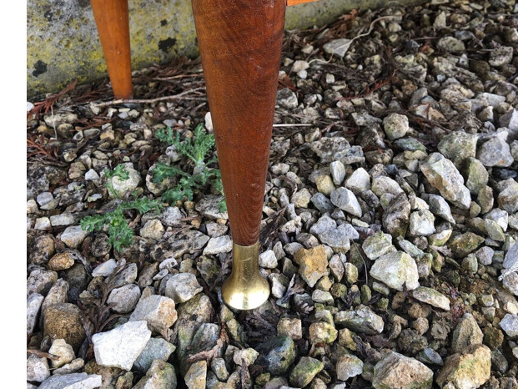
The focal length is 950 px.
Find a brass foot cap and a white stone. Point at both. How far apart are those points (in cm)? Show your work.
Brass foot cap: at (245, 280), depth ≈ 56.7 cm
White stone: at (121, 345), depth ≈ 53.1 cm
Offset in the image plane ≈ 7.4 cm
Depth offset = 56.7 − 53.1 = 3.6 cm
Distance = √(offset in the image plane² + depth offset²) = √(7.4² + 3.6²) = 8.2 cm
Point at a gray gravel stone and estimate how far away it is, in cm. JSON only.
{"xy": [401, 376], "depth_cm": 52.7}
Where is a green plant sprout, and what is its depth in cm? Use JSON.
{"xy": [158, 176], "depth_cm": 66.7}
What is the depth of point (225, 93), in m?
0.478
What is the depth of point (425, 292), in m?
0.586
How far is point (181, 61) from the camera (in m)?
0.844
